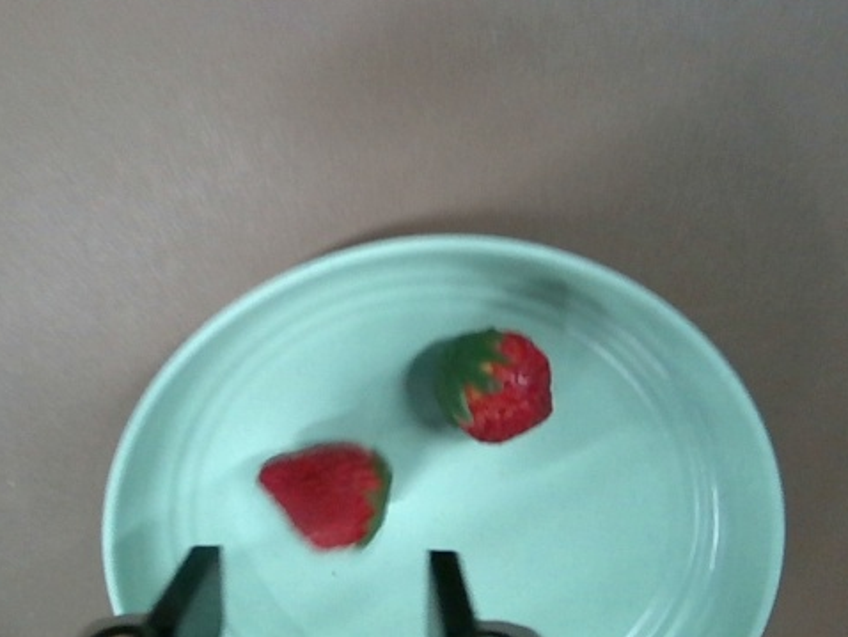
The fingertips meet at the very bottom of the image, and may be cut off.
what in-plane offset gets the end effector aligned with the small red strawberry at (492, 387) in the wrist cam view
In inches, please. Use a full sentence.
Aiming the tool tip at the small red strawberry at (492, 387) without moving forward requires 1.7 in right and 2.0 in up.
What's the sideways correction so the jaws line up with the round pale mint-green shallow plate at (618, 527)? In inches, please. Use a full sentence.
With respect to the gripper tips, the lateral displacement of the round pale mint-green shallow plate is 3.6 in right.
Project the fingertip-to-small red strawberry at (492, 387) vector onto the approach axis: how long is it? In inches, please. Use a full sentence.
The forward distance from the fingertips along the gripper's axis to the small red strawberry at (492, 387) is 0.9 in.
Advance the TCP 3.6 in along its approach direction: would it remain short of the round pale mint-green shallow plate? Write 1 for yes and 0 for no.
0
